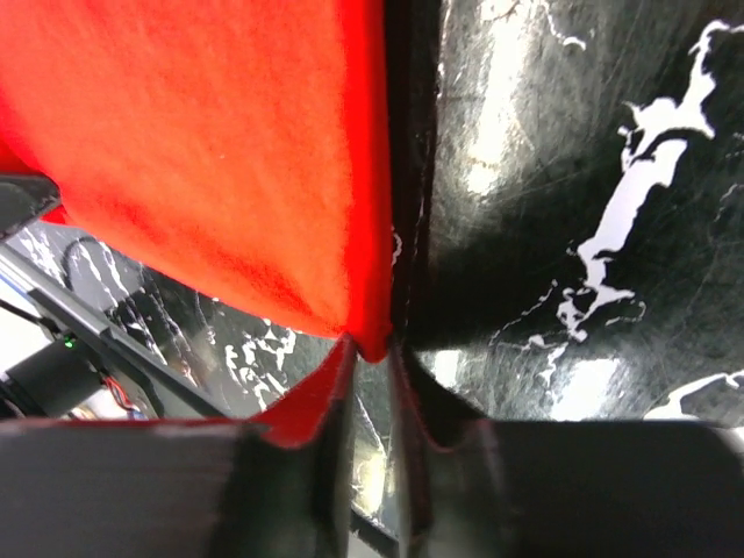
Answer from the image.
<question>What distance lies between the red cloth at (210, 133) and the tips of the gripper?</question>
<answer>About 8.1 centimetres</answer>
